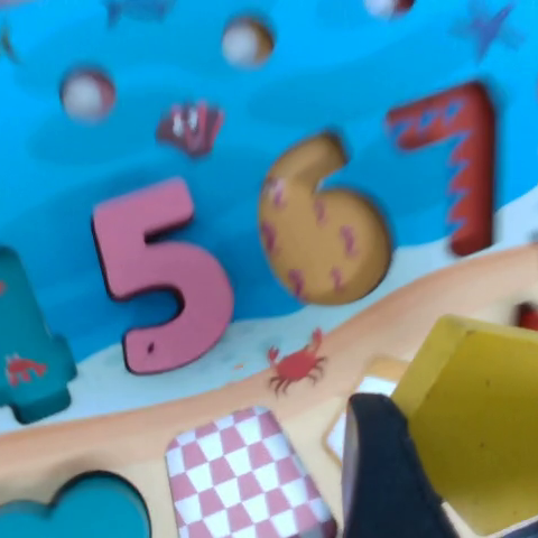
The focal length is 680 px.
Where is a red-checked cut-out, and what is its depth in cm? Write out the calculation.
Location: (252, 470)
Opposite edges: (167, 472), (306, 472)
Size in pixels = 306 - 167 = 139 px
Real size ≈ 3.1 cm
Depth = focal length × real size / size in pixels = 680 × 3.1 / 139 = 15.2 cm
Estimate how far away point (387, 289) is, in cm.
15.5
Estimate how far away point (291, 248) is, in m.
0.15
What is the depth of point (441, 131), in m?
0.16
